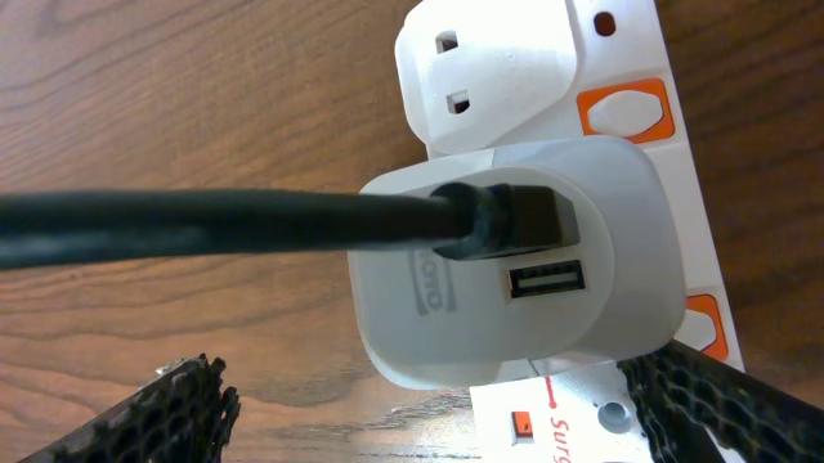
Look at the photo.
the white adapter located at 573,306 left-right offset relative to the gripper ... 2.9 cm right.
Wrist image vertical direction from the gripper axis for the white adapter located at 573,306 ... Up.
